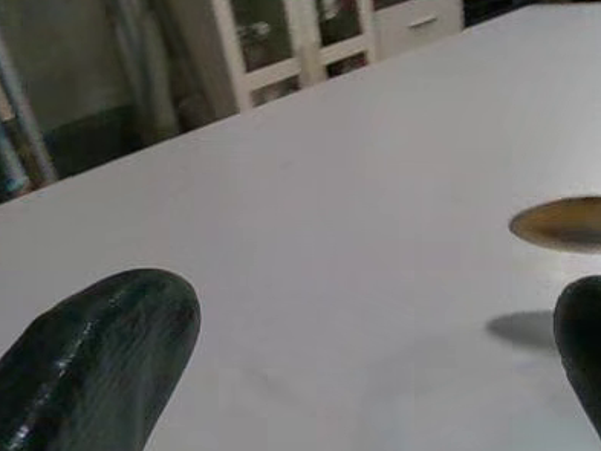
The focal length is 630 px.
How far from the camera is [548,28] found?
2.902 feet

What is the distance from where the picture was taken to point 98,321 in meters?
0.076

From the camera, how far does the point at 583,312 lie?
0.094 m

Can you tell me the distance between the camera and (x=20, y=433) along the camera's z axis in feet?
0.199

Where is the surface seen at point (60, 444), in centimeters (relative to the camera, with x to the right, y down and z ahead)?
(-2.4, 2.2, 6.3)

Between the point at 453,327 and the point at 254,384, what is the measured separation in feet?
0.329

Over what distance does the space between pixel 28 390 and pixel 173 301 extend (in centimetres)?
3.2

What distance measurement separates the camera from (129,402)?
8.1cm

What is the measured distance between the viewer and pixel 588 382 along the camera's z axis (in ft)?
0.308

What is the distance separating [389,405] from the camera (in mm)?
261

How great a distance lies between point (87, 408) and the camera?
68 mm

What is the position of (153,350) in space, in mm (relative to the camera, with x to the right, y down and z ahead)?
(-21, 18, 89)

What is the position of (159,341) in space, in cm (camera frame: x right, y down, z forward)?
(-2.0, 1.7, 9.1)

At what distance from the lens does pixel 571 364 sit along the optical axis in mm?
99
